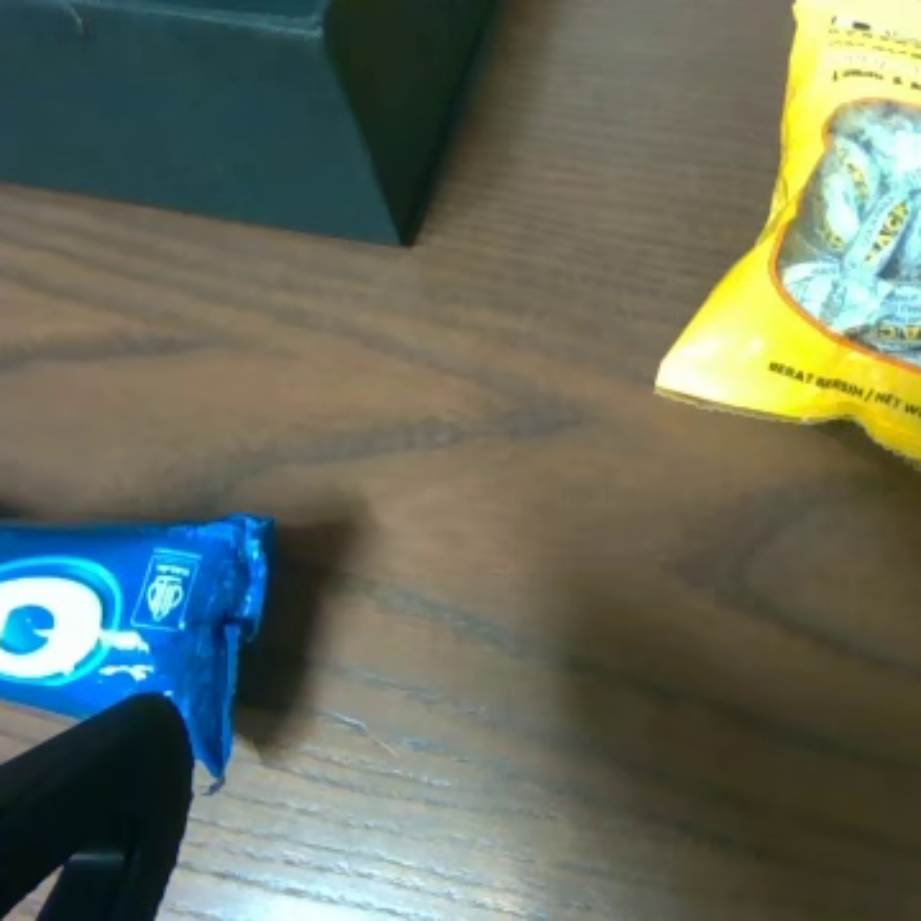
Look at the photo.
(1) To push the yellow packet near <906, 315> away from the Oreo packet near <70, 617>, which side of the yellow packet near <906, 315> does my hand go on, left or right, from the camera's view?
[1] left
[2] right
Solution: 1
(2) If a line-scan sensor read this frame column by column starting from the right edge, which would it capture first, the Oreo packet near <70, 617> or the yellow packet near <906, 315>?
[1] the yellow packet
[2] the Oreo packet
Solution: 1
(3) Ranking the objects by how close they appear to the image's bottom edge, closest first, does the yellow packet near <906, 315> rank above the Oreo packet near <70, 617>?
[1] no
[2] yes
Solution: 1
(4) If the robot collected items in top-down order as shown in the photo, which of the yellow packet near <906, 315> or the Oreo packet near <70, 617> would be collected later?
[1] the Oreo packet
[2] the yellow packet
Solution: 1
